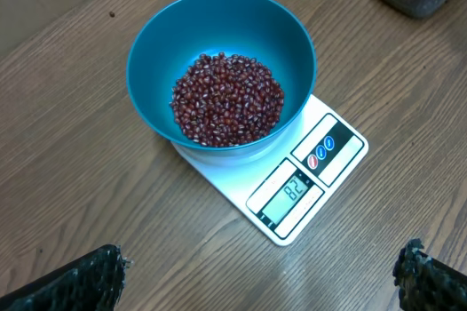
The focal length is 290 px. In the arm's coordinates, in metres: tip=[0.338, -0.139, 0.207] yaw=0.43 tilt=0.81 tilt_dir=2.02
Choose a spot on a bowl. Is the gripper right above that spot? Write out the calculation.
Bowl: at (248, 27)
Going straight down, the gripper lands at: (266, 264)
Offset right in the picture ≈ -0.021 m
Offset up in the picture ≈ 0.237 m
Picture right, in the arm's axes = (cos(yaw), sin(yaw)) = (cos(0.43), sin(0.43)) = (0.909, 0.417)
Picture up, in the arm's axes = (-sin(yaw), cos(yaw)) = (-0.417, 0.909)
Move = offset right · picture right + offset up · picture up = -0.021 · (0.909, 0.417) + 0.237 · (-0.417, 0.909) = (-0.118, 0.207) m
New position = tip + move = (0.338, -0.139) + (-0.118, 0.207) = (0.220, 0.068) m
Distance to move = √((-0.118)² + 0.207²) = 0.238 m
Lined up (within 0.02 m)? 0.238 ≥ 0.02, so no
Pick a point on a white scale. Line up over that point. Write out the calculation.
White scale: at (279, 179)
Going straight down, the gripper lands at: (266, 264)
Offset right in the picture ≈ 0.013 m
Offset up in the picture ≈ 0.083 m
Picture right, in the arm's axes = (cos(yaw), sin(yaw)) = (cos(0.43), sin(0.43)) = (0.909, 0.417)
Picture up, in the arm's axes = (-sin(yaw), cos(yaw)) = (-0.417, 0.909)
Move = offset right · picture right + offset up · picture up = 0.013 · (0.909, 0.417) + 0.083 · (-0.417, 0.909) = (-0.023, 0.081) m
New position = tip + move = (0.338, -0.139) + (-0.023, 0.081) = (0.315, -0.058) m
Distance to move = √((-0.023)² + 0.081²) = 0.084 m
Already lined up (within 0.02 m)? 0.084 ≥ 0.02, so no
